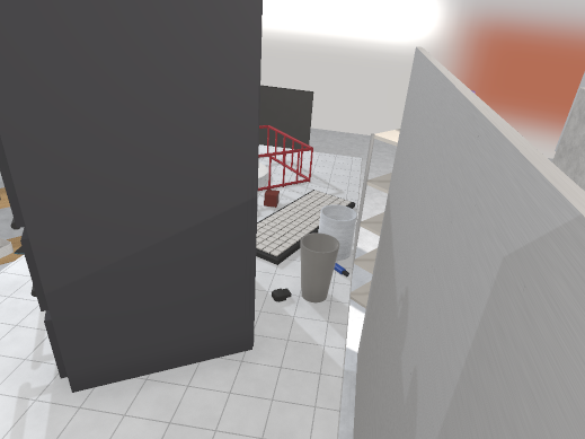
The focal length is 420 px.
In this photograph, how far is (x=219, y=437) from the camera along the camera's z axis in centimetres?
50.5

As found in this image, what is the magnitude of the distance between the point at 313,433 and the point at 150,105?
1.384ft

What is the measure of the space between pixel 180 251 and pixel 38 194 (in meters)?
0.155

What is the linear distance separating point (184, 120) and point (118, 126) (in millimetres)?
63

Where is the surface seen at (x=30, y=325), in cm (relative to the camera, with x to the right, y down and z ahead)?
(-39.5, 16.1, 66.0)

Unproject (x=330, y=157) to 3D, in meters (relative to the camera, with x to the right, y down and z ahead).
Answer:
(0.135, -0.214, 1.468)

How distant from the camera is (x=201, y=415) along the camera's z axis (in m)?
0.531

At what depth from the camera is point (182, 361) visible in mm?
598

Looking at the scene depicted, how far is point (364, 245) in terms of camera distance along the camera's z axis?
2.801 metres

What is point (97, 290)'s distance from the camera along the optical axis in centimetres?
50.3

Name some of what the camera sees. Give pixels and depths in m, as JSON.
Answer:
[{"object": "keyboard", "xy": [292, 225], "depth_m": 0.968}, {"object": "cup", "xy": [317, 265], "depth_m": 0.702}, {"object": "mug", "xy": [339, 227], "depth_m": 0.841}]

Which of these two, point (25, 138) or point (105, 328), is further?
point (105, 328)

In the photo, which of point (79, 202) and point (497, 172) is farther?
point (79, 202)

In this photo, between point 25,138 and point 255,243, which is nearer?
point 25,138

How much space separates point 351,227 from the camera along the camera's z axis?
0.851 meters

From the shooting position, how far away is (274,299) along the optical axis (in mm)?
742

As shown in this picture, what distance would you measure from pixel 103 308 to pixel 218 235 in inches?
6.32

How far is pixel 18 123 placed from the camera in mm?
402
